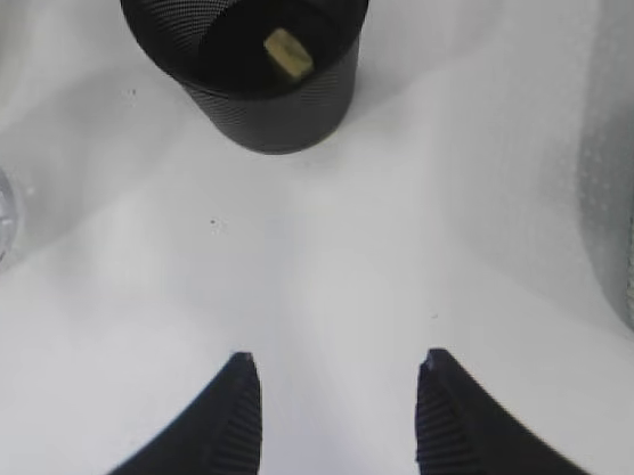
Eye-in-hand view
Would you say the pale eraser is less than 8.1 centimeters from the gripper's fingertips? Write 1 for yes and 0 for no. 0
